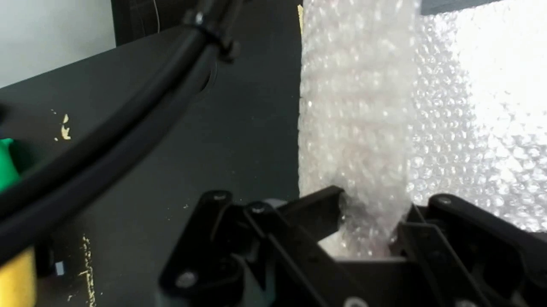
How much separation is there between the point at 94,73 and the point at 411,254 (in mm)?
509

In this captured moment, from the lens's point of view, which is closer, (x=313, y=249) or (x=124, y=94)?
(x=313, y=249)

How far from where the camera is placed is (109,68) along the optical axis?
0.46 meters

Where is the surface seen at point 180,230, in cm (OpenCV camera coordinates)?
(-3.3, 2.6, 10.7)

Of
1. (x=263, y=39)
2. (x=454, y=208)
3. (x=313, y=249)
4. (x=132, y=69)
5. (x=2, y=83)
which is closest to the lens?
(x=313, y=249)

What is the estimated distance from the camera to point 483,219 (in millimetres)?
116

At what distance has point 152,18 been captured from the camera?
1338 millimetres

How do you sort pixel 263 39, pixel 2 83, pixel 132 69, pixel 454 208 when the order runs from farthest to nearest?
pixel 2 83
pixel 132 69
pixel 263 39
pixel 454 208

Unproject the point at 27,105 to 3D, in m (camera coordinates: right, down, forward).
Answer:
(-0.411, -0.082, 0.519)

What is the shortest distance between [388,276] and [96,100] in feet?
1.63

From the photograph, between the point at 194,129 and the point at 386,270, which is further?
the point at 194,129

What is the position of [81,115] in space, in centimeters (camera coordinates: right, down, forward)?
(-29.7, -5.9, 47.9)

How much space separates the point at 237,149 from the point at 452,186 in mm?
260

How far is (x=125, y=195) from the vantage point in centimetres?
45.0

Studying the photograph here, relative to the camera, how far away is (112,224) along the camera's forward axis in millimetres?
458

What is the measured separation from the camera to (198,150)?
1.342ft

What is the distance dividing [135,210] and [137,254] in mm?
61

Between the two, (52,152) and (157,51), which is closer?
(157,51)

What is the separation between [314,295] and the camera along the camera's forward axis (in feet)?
0.24

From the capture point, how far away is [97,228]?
46.8cm

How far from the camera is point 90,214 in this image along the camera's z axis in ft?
1.55

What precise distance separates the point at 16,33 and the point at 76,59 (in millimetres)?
221

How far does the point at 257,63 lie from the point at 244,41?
0.03m
